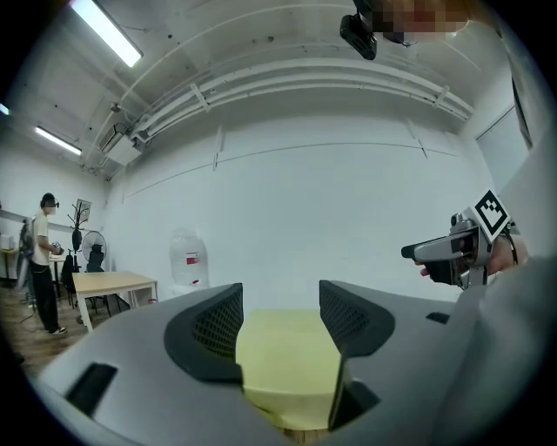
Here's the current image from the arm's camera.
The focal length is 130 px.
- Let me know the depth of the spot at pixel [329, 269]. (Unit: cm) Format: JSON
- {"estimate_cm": 96.2}
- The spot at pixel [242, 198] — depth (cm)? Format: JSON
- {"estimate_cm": 119.5}
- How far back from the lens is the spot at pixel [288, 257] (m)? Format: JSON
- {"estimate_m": 1.035}
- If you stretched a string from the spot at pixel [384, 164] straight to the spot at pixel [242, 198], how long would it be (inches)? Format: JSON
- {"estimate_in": 56.6}
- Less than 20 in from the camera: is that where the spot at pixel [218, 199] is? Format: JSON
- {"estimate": false}
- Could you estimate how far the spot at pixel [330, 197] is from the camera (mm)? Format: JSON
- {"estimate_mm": 1066}
